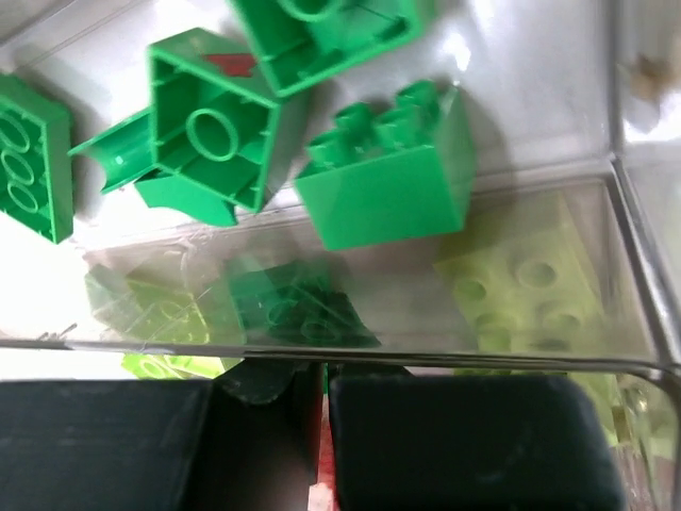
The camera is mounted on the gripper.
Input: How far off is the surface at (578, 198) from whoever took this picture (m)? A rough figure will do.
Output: Estimated at 0.10 m.
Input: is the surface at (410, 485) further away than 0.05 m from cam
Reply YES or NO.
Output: NO
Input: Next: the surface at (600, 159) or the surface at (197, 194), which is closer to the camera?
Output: Going with the surface at (600, 159).
